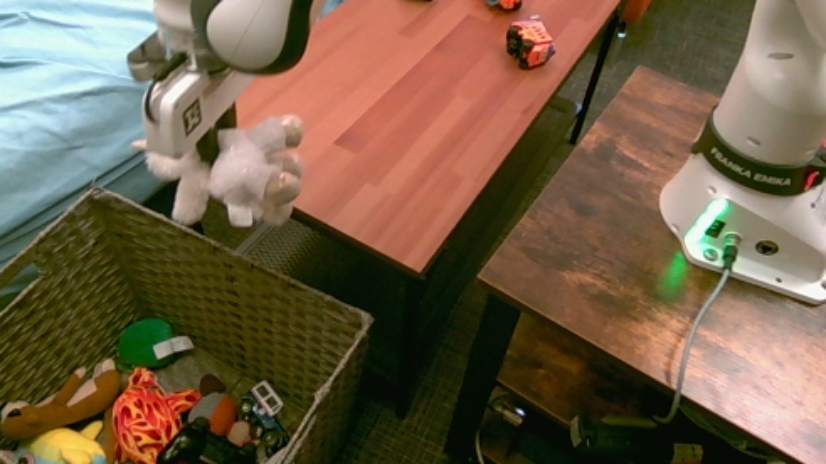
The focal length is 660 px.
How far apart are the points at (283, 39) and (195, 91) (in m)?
0.17
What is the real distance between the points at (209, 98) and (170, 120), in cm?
6.5
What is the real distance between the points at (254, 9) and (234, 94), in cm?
23.9
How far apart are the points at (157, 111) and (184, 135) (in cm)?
4.0
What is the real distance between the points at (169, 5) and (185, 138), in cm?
13.2
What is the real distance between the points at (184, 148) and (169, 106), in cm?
5.6
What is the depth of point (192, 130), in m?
0.68
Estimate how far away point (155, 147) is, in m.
0.67
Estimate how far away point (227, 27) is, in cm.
53.4
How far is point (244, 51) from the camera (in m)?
0.55
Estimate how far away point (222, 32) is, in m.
0.54
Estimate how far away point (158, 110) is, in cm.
63.9
